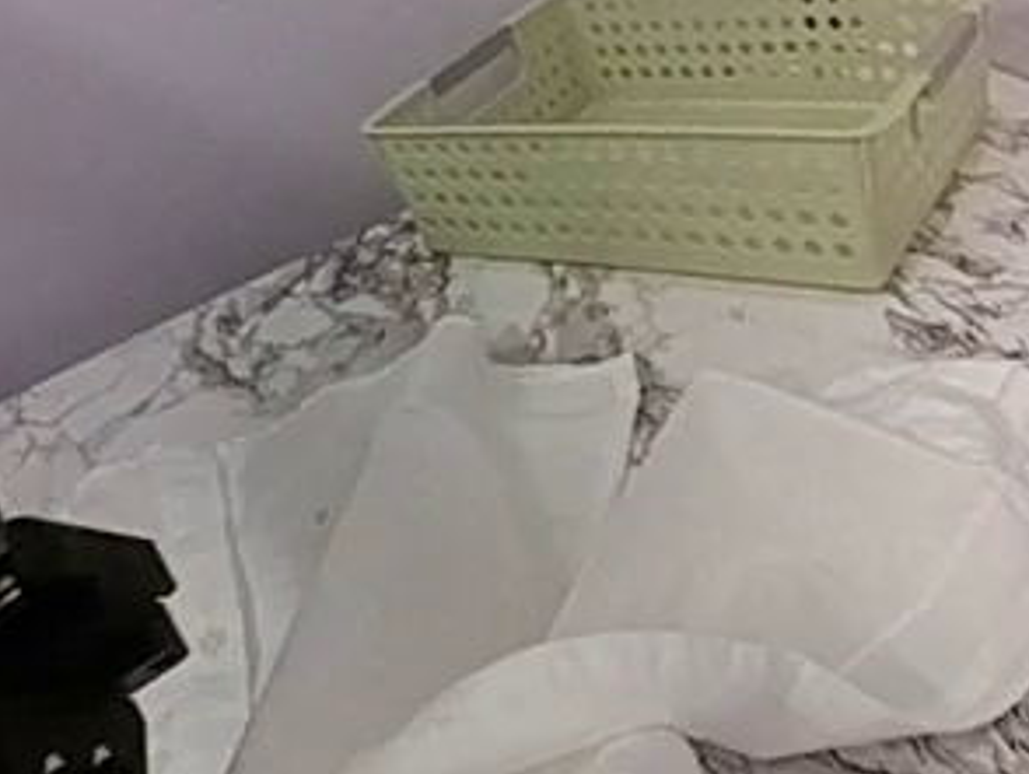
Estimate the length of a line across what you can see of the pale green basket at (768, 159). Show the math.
Real size ≈ 31.3 cm
Edges: (369, 131), (978, 131)
Size in pixels = 978 - 369 = 609 px
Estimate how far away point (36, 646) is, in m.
0.229
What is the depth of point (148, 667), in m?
0.256
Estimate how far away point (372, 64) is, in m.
0.711
